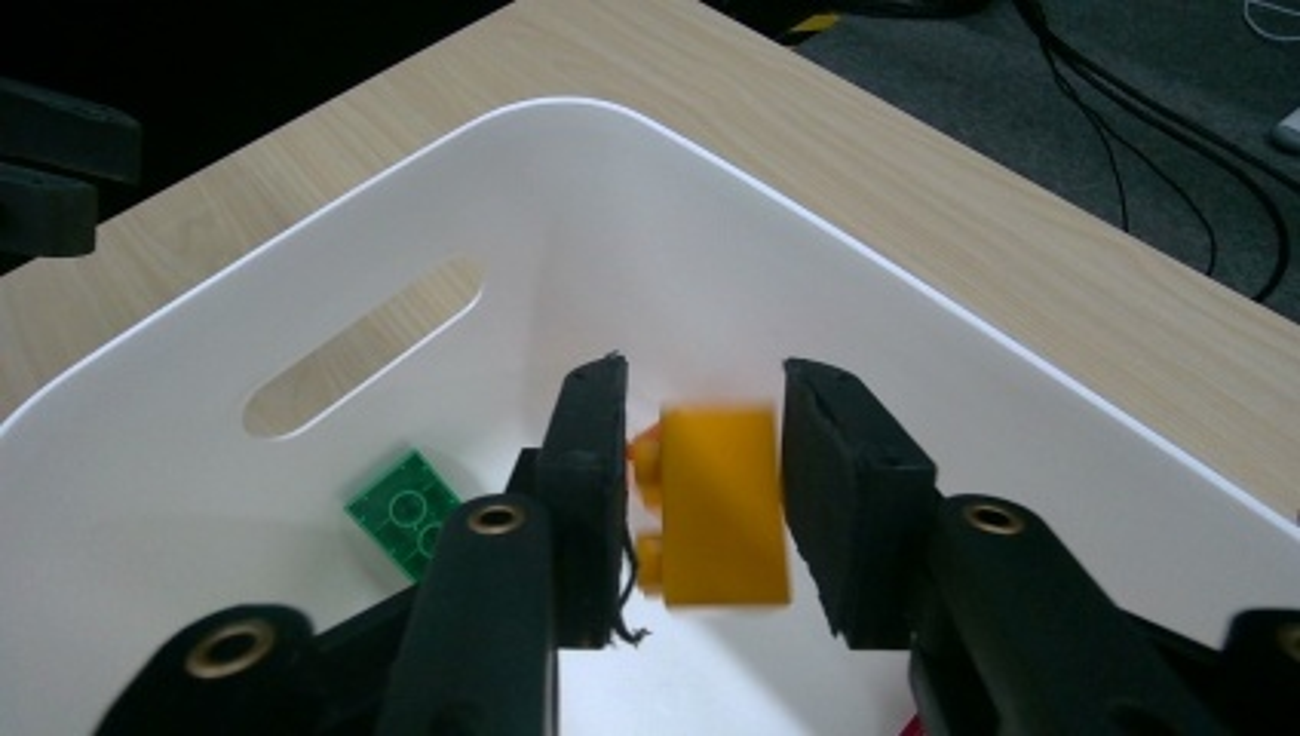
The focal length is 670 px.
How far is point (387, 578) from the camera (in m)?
0.26
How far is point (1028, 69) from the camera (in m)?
1.37
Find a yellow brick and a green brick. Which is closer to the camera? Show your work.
Yellow brick: pixel (715, 507), depth ≈ 9.1 cm
Green brick: pixel (406, 507), depth ≈ 23.9 cm
Depths: 9.1 < 23.9
Closer: yellow brick
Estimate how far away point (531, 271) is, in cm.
23.1
